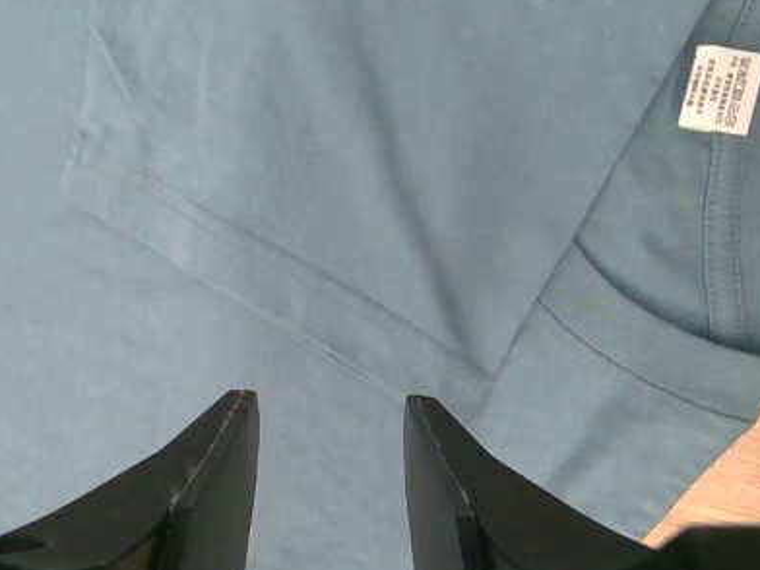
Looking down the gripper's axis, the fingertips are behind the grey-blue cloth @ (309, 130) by 15.3 cm.
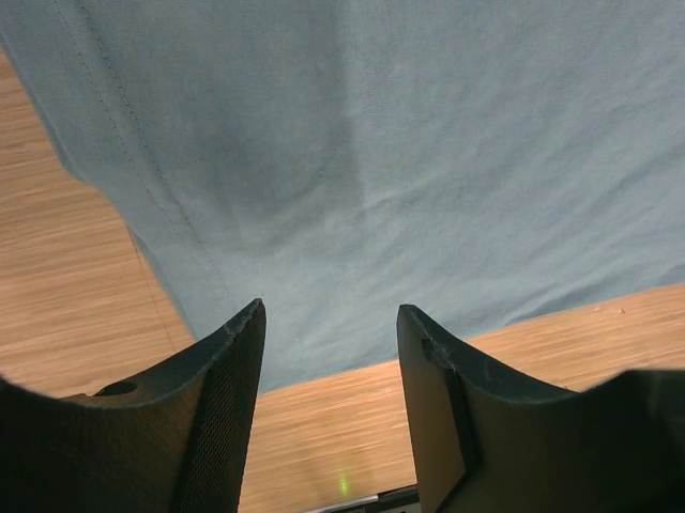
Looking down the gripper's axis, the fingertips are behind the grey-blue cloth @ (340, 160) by 5.3 cm.
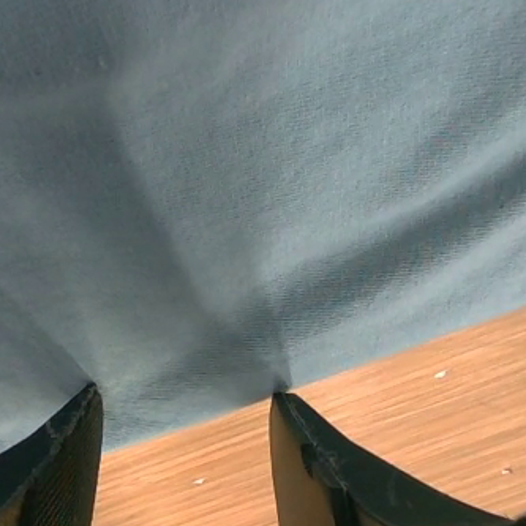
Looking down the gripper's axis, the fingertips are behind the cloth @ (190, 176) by 1.0 cm.
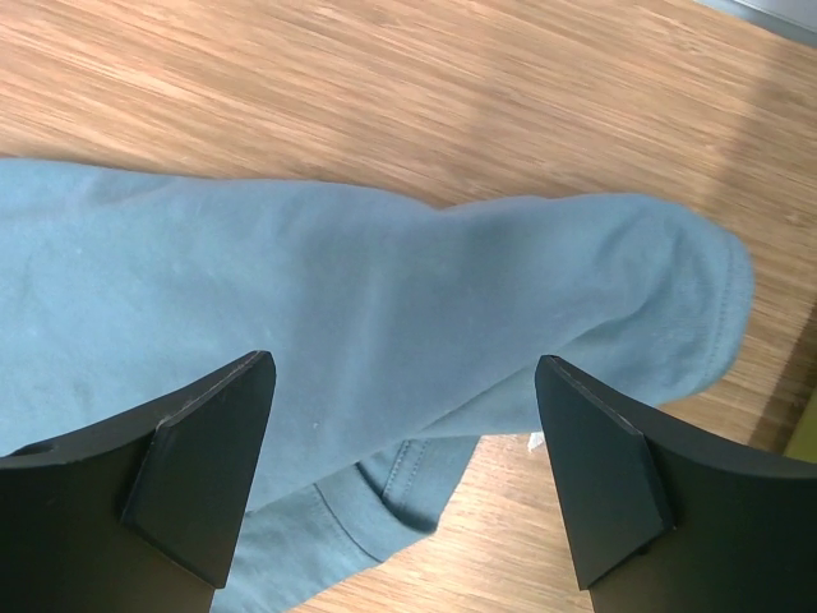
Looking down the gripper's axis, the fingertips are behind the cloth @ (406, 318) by 4.2 cm.
